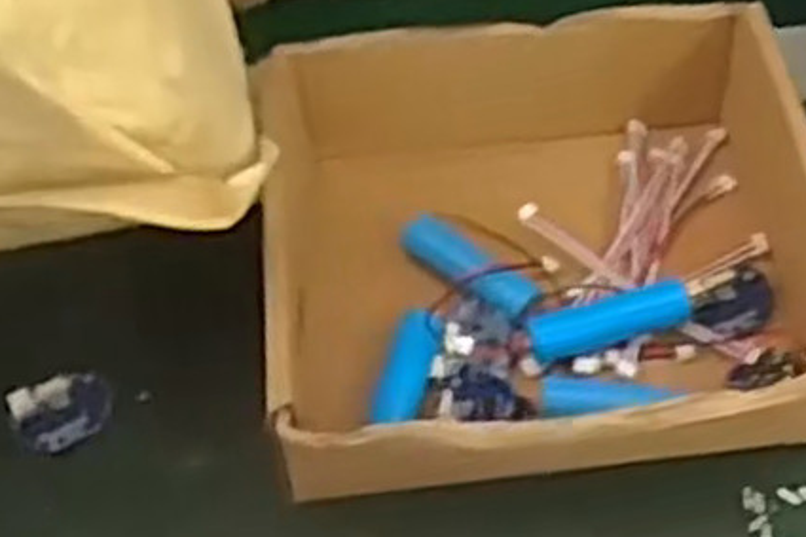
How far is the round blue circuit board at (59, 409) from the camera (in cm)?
39.3
